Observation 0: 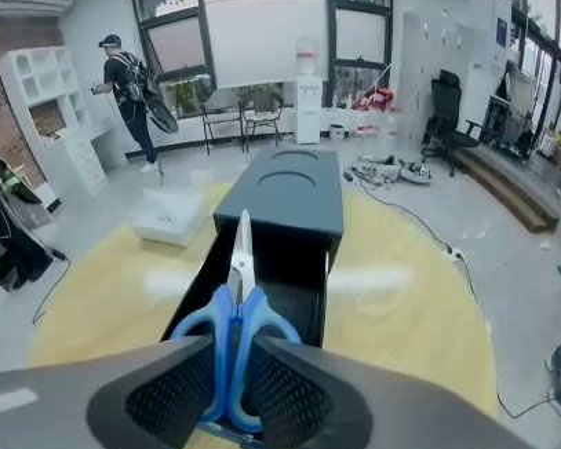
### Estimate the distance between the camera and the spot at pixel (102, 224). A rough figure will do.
The distance between the camera and the spot at pixel (102, 224) comes out to 1.4 metres.

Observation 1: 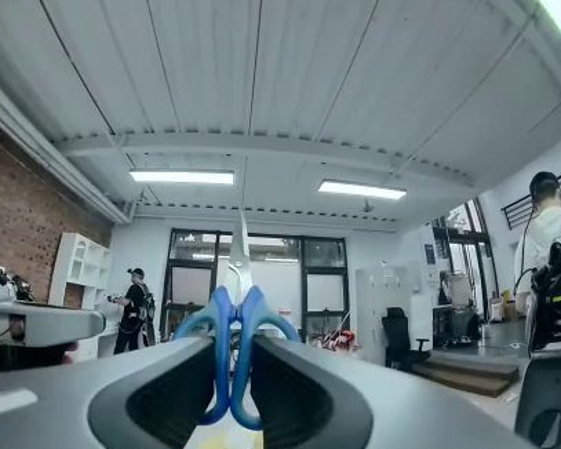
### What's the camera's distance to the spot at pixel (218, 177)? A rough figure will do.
The image puts the spot at pixel (218, 177) at a depth of 2.1 metres.

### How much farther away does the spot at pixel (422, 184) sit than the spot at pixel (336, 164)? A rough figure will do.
Seen from the camera, the spot at pixel (422, 184) lies further off than the spot at pixel (336, 164) by about 0.4 metres.

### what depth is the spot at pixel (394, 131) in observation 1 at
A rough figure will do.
The distance between the lens and the spot at pixel (394, 131) in observation 1 is 2.0 metres.

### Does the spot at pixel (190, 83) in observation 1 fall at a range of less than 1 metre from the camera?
No.

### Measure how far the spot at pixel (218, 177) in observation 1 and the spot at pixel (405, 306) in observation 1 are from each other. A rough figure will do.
From the spot at pixel (218, 177) in observation 1 to the spot at pixel (405, 306) in observation 1 it is 3.5 metres.

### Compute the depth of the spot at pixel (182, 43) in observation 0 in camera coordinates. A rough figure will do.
By my estimate, the spot at pixel (182, 43) in observation 0 is 2.1 metres from the camera.

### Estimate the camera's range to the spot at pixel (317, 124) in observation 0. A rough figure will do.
The distance between the camera and the spot at pixel (317, 124) in observation 0 comes out to 2.5 metres.

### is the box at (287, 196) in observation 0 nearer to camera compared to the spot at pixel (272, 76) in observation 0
Yes.

